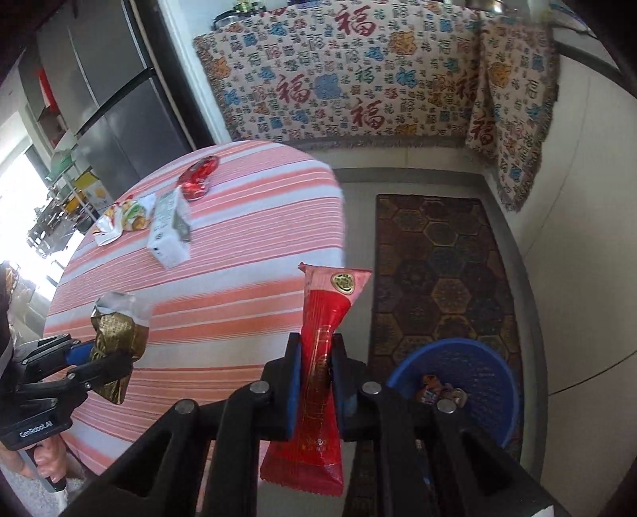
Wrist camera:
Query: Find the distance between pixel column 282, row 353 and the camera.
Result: 7 inches
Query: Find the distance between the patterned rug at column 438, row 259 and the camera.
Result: 29 inches
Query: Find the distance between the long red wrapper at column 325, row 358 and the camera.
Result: 4 inches
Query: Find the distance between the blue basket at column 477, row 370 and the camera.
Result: 14 inches
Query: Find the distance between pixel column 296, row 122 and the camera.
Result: 30 inches
